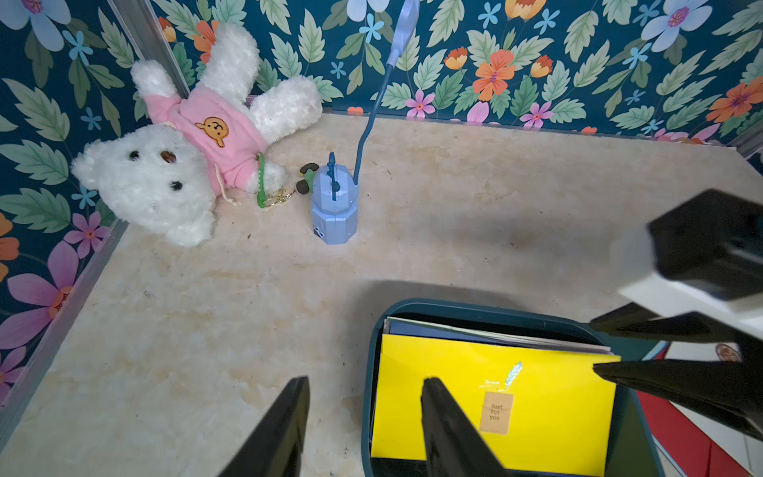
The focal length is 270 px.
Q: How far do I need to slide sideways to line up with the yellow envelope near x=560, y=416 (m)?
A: 0.167 m to the right
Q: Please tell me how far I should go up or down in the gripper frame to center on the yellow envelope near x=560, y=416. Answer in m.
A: 0.148 m down
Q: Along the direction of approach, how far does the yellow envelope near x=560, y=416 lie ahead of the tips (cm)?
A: 8.0 cm
